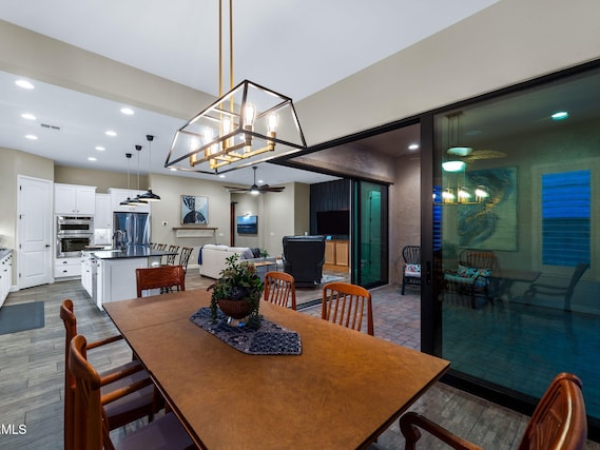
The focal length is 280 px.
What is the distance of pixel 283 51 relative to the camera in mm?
2552

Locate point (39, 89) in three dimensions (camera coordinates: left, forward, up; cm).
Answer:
(301, 309, 157)

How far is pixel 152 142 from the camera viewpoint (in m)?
5.09

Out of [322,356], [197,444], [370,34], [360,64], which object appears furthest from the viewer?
[360,64]

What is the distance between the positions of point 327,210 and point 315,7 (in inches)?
296

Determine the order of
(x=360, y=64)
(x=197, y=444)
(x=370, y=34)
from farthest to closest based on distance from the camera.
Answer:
(x=360, y=64), (x=370, y=34), (x=197, y=444)

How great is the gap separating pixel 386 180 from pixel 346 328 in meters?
4.65

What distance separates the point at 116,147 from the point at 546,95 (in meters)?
6.30

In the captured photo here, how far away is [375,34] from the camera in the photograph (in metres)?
2.35

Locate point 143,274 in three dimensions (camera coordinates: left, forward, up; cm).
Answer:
(137, 238, -43)

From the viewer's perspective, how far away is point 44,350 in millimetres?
2846

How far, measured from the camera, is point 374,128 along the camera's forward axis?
278cm

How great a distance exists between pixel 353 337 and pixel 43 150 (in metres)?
7.03

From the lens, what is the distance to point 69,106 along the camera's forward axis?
356 centimetres

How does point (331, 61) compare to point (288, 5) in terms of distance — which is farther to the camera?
point (331, 61)

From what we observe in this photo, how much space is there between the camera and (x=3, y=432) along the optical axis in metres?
1.74

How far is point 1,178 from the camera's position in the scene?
5134 mm

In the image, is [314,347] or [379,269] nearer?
[314,347]

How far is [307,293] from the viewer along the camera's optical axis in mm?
5512

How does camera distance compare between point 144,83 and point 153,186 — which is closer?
point 144,83

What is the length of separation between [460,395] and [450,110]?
7.48 feet

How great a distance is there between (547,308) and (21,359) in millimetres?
4543

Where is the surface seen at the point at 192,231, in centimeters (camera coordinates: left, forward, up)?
(332, 843, -20)
